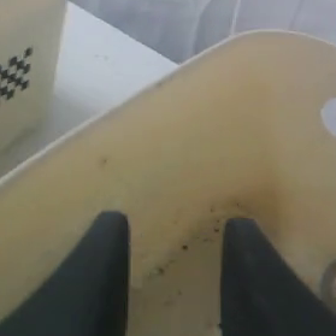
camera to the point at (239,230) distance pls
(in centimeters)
11.4
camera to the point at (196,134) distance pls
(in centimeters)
33.9
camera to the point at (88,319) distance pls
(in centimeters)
7.9
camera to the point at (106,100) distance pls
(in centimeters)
44.8
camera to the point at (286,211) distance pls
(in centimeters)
40.7
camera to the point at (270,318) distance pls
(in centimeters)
8.4
